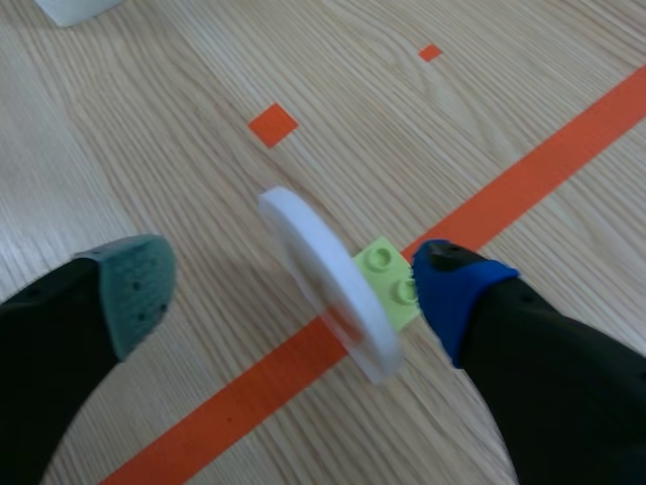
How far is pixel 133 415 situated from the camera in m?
0.16

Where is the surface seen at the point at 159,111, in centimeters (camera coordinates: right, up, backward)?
(-9.2, 7.0, -21.2)

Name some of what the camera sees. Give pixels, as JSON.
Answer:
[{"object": "card", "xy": [329, 288]}]

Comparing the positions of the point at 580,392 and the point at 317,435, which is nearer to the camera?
the point at 580,392

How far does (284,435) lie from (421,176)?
12.5 centimetres

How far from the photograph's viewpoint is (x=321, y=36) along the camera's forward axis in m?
0.22

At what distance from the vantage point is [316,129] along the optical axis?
197mm

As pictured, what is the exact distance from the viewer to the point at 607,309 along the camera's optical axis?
0.15 meters

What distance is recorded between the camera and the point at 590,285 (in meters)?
0.16

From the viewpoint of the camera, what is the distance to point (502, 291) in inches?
3.45

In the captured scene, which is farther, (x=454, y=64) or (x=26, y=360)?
(x=454, y=64)

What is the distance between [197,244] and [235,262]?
0.02 metres

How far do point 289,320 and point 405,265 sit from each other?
54 mm

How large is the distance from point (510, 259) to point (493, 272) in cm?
8.3

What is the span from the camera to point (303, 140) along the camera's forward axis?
196mm

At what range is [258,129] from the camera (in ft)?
0.66

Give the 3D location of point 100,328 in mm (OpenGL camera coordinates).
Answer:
(-55, -21, -94)

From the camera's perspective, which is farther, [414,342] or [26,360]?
[414,342]
